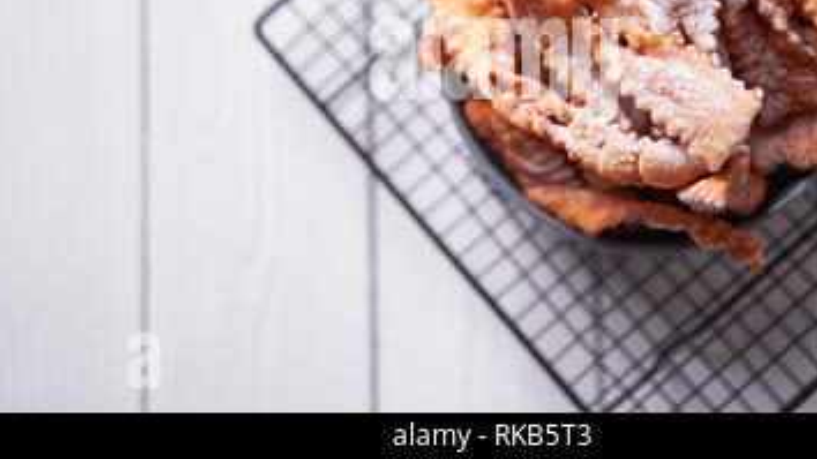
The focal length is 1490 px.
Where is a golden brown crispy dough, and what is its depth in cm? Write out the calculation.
Position in the image: (596, 201)
Endpoints: (467, 116), (762, 266)
Apparent size = sqrt((762 - 467)^2 + (266 - 116)^2) = 331 px
Actual size: about 13.6 cm
Depth = focal length * actual size / apparent size = 1490 * 13.6 / 331 = 61.2 cm
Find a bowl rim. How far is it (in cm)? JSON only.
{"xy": [624, 238], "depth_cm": 63.2}
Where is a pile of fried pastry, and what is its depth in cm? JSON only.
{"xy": [661, 33], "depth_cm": 56.0}
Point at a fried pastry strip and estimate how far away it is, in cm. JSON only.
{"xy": [536, 98], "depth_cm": 56.6}
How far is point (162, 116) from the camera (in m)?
0.76
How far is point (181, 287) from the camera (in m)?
0.75
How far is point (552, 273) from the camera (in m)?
0.73
